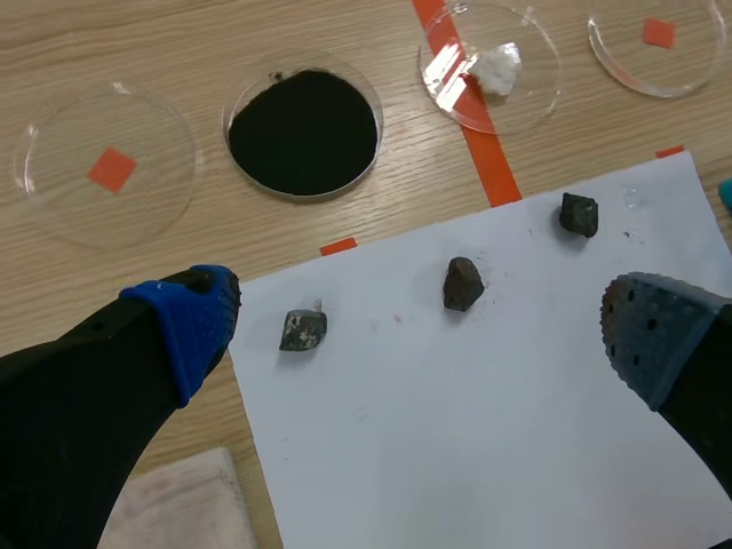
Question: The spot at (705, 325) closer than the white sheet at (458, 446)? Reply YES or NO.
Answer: YES.

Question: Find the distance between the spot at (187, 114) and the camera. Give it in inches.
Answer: 9.9

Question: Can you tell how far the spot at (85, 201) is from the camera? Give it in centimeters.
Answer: 23.7

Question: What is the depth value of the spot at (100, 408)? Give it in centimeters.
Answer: 7.1

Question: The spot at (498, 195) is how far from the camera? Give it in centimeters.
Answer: 26.2

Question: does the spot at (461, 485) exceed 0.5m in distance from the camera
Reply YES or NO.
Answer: NO.

